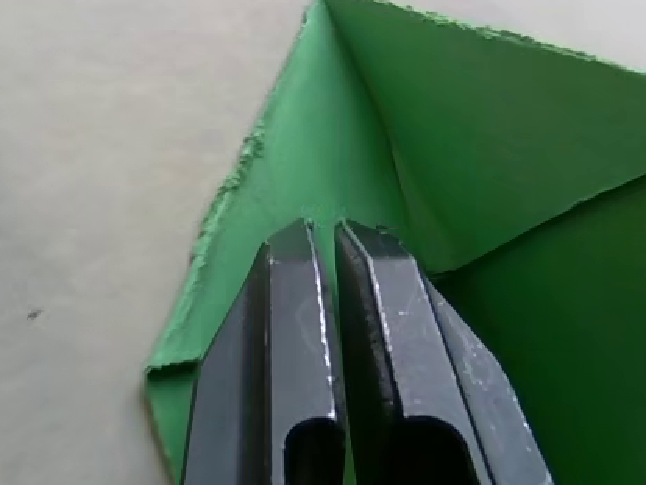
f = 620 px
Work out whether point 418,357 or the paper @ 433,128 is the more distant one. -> The paper @ 433,128.
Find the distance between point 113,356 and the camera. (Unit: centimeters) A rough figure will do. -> About 9cm.
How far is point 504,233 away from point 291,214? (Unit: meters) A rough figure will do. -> About 0.04m.
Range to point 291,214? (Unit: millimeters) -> About 103mm.
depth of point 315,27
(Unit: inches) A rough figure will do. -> About 5in.
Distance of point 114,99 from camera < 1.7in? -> No.
